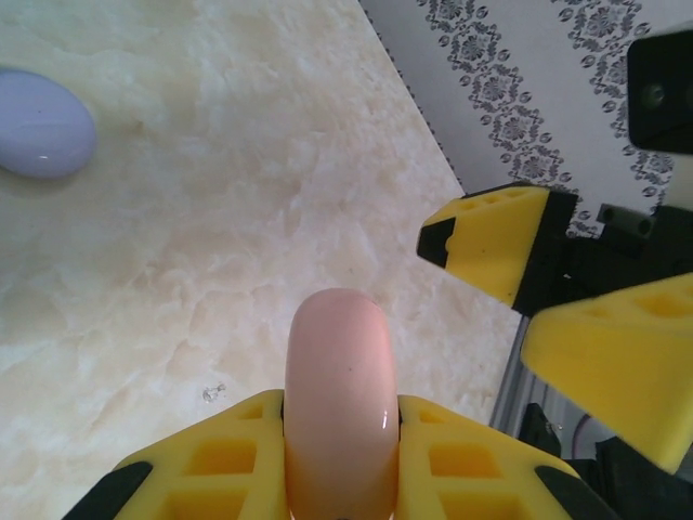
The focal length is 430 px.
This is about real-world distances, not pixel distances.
Question: Length of the straight line joining the point at <256, 420> and the point at <444, 30>? Answer in a sentence.
Answer: I'd say 60.8 cm.

Question: Quick one: the point at <89, 473> or the point at <287, 70>, which is farther out from the camera? Tell me briefly.
Answer: the point at <287, 70>

Question: Of the point at <289, 85> and the point at <140, 107>, is the latter farther from the camera? Yes or no?
Answer: No

Question: Okay, the point at <444, 30> versus the point at <256, 420>: which one's closer to the camera? Tell me briefly.
Answer: Should be the point at <256, 420>.

Question: Not the pixel distance, the real one: how far is the point at <140, 107> from the point at <287, 70>? Answer in a sentence.
Answer: They're about 15.6 cm apart.

